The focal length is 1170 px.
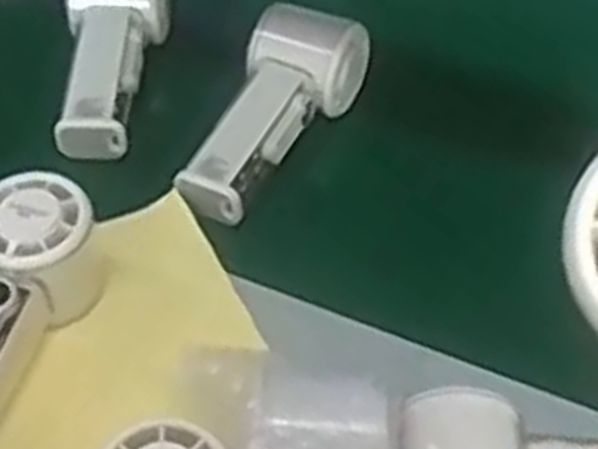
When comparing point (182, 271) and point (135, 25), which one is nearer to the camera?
point (182, 271)

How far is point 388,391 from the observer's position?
50.0cm

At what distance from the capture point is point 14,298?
547mm

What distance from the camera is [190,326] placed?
55.2cm

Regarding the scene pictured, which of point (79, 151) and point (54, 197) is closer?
point (54, 197)

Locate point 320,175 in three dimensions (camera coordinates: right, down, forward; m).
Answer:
(0.014, -0.031, 0.740)

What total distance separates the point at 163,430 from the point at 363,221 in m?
0.293

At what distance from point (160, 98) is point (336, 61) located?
19.40 inches

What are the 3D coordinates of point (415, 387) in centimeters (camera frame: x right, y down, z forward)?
(5.0, 7.0, 50.8)

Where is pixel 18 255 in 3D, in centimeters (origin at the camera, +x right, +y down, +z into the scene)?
(-13.1, 1.4, 54.7)

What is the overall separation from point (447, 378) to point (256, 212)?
210mm

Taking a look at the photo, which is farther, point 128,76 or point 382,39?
point 382,39

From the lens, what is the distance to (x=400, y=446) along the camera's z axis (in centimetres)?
49.3

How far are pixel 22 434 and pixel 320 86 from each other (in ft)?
0.870

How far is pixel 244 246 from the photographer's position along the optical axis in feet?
2.207

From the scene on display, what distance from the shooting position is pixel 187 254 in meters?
0.600

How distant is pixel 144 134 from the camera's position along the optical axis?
1.130 m

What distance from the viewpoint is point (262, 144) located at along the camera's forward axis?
654 millimetres

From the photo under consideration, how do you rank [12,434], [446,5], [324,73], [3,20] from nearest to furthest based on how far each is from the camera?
[12,434], [324,73], [446,5], [3,20]

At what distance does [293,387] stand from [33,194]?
0.167 metres

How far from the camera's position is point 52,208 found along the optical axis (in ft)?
1.845

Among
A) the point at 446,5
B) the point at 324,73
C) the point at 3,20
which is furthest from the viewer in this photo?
the point at 3,20

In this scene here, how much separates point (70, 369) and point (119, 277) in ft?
0.182
